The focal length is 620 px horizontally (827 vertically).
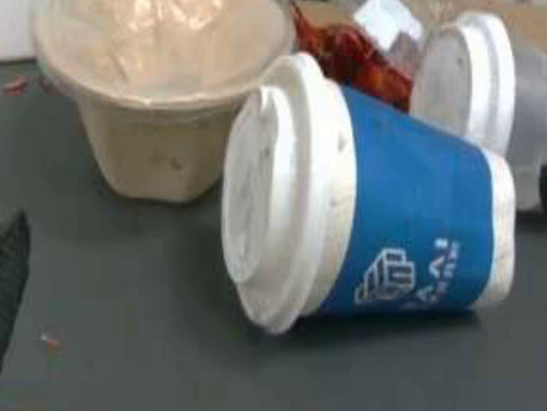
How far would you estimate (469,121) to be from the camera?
327 mm

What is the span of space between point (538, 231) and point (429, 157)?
140 millimetres

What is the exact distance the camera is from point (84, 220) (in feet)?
1.057

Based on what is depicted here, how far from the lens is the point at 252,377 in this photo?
25.4 cm

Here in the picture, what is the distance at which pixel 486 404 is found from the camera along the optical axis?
0.263 m

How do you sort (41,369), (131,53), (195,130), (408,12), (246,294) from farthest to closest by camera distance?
(408,12) → (131,53) → (195,130) → (246,294) → (41,369)

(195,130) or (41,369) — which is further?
(195,130)

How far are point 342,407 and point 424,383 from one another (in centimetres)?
3.9

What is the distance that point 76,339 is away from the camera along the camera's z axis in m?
0.256

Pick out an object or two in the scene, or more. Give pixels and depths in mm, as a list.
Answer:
- blue paper cup (364, 206): 241 mm

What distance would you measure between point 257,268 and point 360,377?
0.057m

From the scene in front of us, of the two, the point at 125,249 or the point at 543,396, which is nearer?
the point at 543,396

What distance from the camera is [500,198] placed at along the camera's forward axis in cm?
28.7

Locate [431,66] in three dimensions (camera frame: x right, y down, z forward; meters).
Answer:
(0.092, -0.061, 0.375)

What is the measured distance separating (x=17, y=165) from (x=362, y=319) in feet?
0.680

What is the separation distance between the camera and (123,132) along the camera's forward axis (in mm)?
306

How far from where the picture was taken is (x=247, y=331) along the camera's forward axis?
0.275 m

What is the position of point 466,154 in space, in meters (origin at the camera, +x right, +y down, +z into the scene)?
(0.085, -0.017, 0.285)
